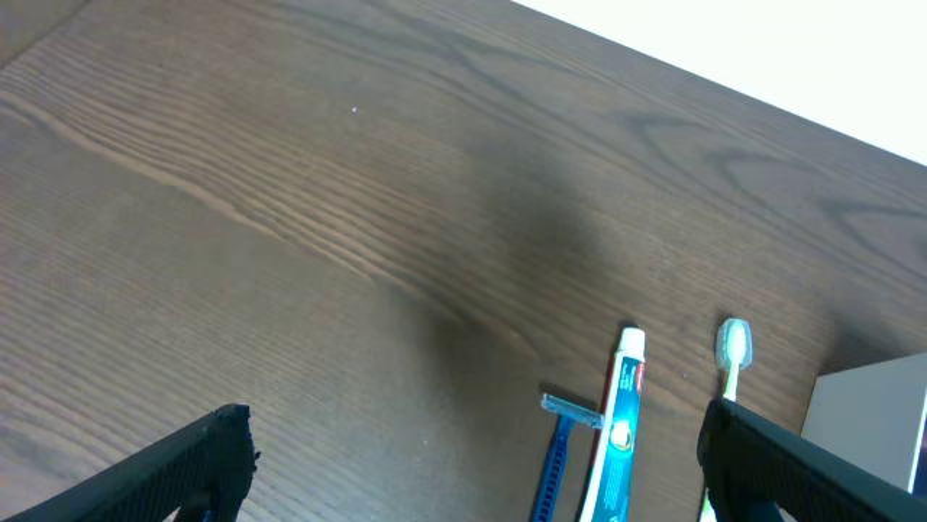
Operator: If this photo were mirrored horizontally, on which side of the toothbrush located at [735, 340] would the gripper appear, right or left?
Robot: right
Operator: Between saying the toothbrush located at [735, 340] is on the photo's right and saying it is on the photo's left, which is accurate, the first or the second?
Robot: the first
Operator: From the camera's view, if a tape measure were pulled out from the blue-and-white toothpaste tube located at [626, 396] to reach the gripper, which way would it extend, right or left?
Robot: left
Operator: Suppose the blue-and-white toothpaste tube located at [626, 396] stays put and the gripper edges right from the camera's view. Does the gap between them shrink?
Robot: yes
